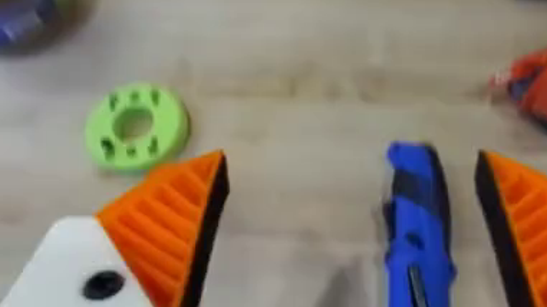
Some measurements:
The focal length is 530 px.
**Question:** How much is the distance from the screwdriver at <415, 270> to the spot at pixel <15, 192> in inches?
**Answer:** About 14.3 inches.

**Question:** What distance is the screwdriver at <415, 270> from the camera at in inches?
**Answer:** About 15.2 inches.

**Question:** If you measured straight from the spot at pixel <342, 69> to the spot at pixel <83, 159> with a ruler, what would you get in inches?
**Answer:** About 10.1 inches.

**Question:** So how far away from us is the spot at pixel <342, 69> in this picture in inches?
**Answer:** About 20.1 inches.

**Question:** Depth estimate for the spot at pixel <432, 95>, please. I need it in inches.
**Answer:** About 19.1 inches.

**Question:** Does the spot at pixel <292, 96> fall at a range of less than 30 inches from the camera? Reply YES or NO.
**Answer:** YES.

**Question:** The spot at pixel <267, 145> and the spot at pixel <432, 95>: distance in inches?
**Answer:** About 6.4 inches.

